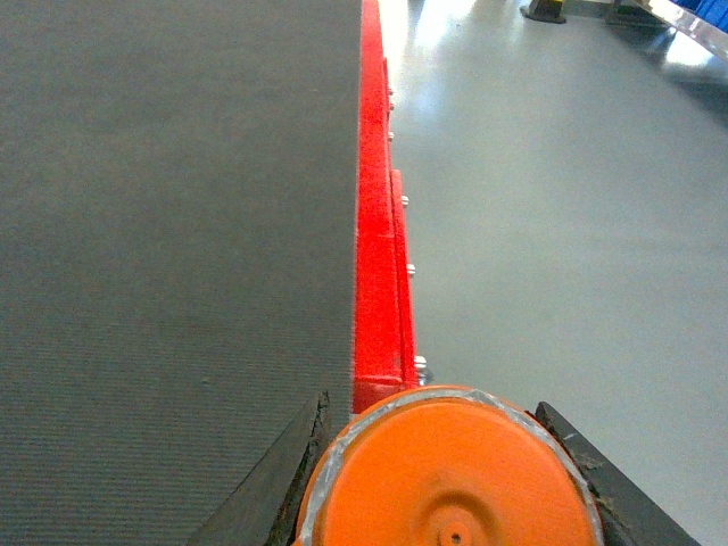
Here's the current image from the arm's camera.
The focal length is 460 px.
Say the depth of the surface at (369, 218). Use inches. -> 14.7 in
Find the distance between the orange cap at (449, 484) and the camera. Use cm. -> 6.5 cm
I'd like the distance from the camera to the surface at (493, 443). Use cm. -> 6.9 cm
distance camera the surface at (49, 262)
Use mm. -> 308 mm
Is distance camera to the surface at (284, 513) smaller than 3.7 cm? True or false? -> false
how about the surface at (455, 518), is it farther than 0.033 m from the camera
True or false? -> true
